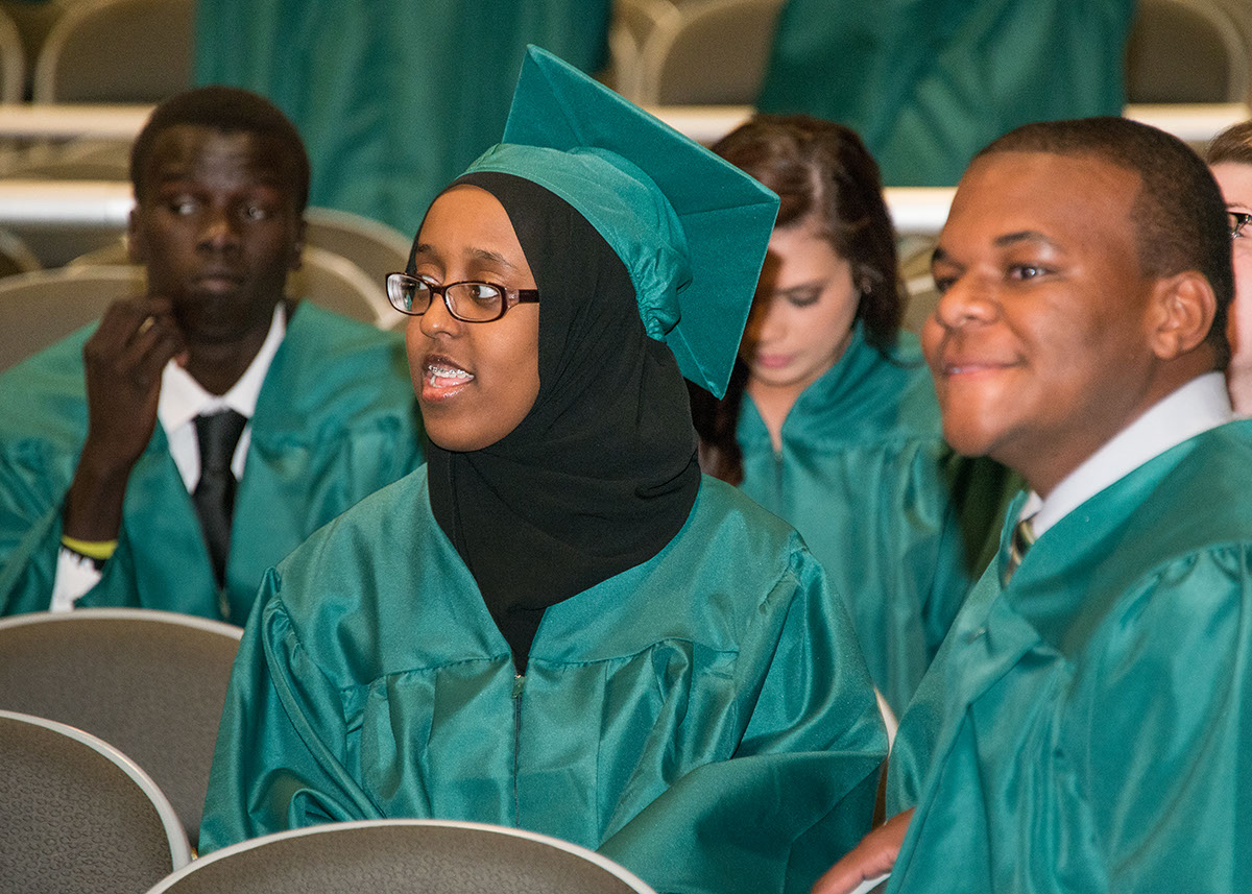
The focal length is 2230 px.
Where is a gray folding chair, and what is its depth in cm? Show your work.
Position in the image: (403, 862)
Edges: (151, 892), (636, 876)
Apparent span = √((636 − 151)² + (892 − 876)²) = 485 px
True span ≈ 29.7 cm
Distance = focal length × true span / apparent span = 2230 × 29.7 / 485 = 136.6 cm
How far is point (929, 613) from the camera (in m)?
2.172
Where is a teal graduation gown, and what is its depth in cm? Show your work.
Position in the image: (596, 713)
Edges: (231, 682), (882, 727)
Apparent span = √((882 − 231)² + (727 − 682)²) = 653 px
True span ≈ 46.9 cm
Distance = focal length × true span / apparent span = 2230 × 46.9 / 653 = 160.2 cm
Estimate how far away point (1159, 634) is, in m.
1.306
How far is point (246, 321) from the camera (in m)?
2.243
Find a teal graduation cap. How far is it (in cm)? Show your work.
Position in the image: (646, 207)
Edges: (524, 62), (744, 324)
Apparent span = √((744 − 524)² + (324 − 62)²) = 342 px
True span ≈ 25.6 cm
Distance = focal length × true span / apparent span = 2230 × 25.6 / 342 = 166.9 cm
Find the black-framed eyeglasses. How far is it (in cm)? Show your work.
Position in the image: (455, 297)
Edges: (387, 292), (536, 300)
Apparent span = √((536 − 387)² + (300 − 292)²) = 149 px
True span ≈ 10.7 cm
Distance = focal length × true span / apparent span = 2230 × 10.7 / 149 = 160.1 cm
